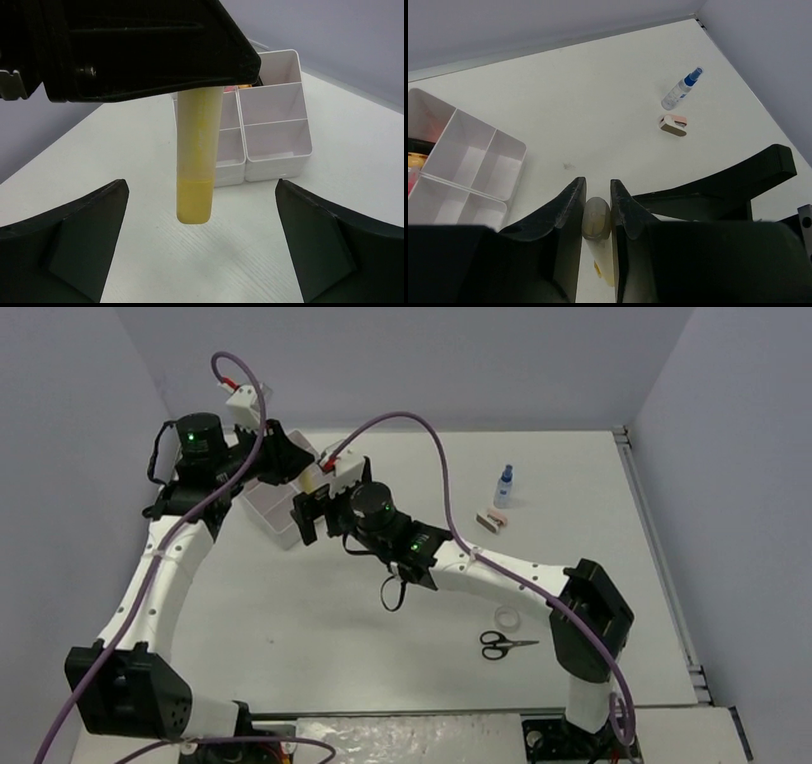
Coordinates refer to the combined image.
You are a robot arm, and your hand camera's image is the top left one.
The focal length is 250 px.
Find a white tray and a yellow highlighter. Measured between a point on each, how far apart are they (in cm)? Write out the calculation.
White tray: pixel (278, 165), depth ≈ 36.2 cm
Yellow highlighter: pixel (197, 158), depth ≈ 14.5 cm
Difference in the image plane ≈ 11.7 cm
Depth difference = 36.2 − 14.5 = 21.7 cm
Total distance = √(difference in the image plane² + depth difference²) = √(11.7² + 21.7²) = 24.7 cm
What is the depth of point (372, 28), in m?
0.411
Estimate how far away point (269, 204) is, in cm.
38.5
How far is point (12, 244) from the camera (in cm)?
6.1
